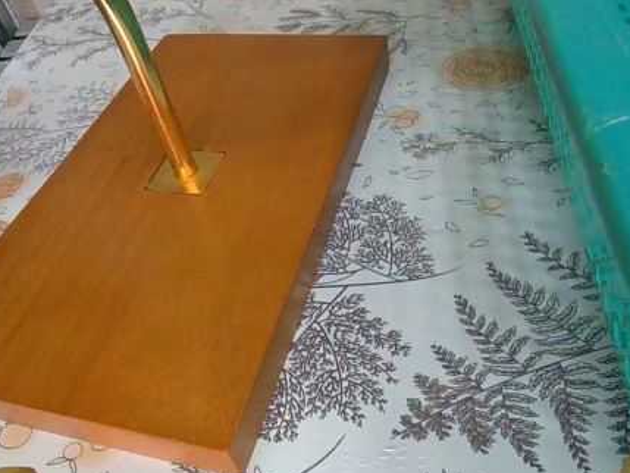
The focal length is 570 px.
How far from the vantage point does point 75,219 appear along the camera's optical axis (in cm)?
21.8

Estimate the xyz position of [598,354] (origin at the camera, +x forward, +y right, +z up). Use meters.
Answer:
(0.167, 0.084, -0.035)

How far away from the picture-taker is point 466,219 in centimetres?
21.2

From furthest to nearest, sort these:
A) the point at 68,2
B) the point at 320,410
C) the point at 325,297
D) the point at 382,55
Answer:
the point at 68,2 → the point at 382,55 → the point at 325,297 → the point at 320,410

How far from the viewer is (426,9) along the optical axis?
32.7 centimetres

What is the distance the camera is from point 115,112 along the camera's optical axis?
266mm

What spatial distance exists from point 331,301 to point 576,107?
12.4cm

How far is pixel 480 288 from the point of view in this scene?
0.621ft

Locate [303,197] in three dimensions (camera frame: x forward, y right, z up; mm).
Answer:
(211, -4, 14)

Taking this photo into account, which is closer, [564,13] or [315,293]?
[564,13]

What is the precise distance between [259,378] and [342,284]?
51 mm

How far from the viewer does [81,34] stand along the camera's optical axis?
372mm

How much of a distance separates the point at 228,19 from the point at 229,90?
0.363ft

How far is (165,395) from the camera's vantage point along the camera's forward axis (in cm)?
16.0

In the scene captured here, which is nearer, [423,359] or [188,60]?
[423,359]

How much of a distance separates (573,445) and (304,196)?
0.393ft

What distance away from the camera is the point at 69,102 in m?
0.315

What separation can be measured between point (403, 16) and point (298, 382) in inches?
9.08

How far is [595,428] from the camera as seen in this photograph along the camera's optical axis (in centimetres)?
15.1

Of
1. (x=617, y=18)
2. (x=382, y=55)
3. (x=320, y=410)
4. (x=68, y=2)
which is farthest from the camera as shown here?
(x=68, y=2)

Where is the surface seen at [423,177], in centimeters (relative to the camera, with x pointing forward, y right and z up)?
(23.1, 4.3, 2.3)

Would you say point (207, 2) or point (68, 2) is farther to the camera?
point (68, 2)

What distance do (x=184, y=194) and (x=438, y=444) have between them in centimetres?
12.9
